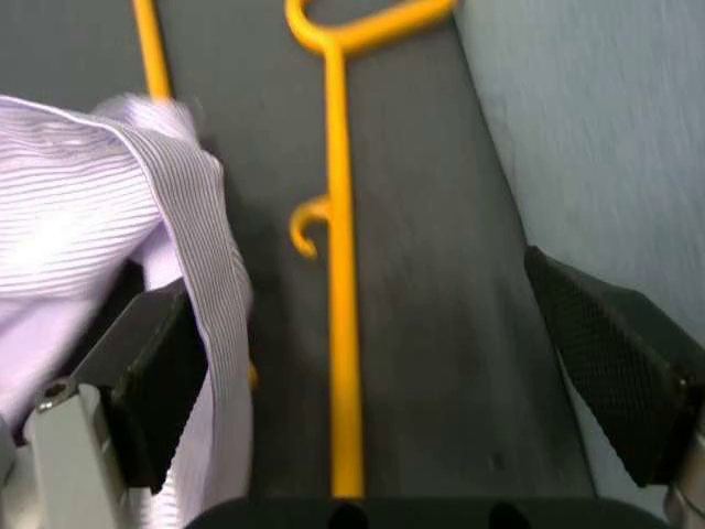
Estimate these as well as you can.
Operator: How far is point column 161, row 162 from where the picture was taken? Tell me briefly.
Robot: Roughly 4.7 inches from the viewpoint.
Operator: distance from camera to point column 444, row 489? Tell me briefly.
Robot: Close to 5.9 inches.
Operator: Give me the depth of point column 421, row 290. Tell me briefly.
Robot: 6.9 inches from the camera.
